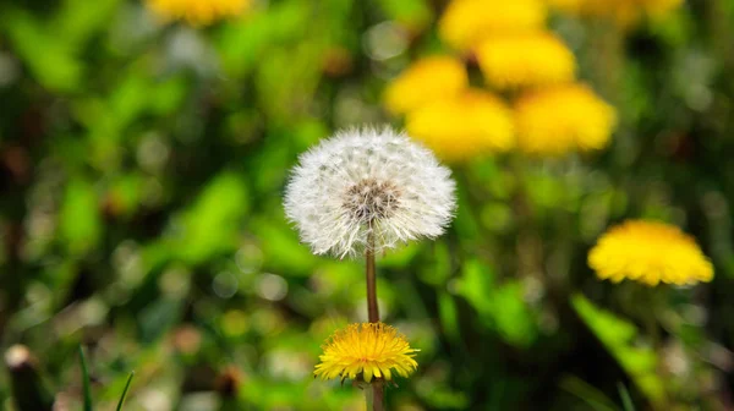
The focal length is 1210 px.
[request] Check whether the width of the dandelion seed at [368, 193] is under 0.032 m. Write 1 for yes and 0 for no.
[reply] 0
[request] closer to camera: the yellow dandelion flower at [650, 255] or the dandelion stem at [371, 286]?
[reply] The dandelion stem
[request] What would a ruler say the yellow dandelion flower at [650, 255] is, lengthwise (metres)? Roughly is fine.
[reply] 0.04 m
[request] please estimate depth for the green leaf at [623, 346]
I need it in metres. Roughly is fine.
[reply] 0.42 m
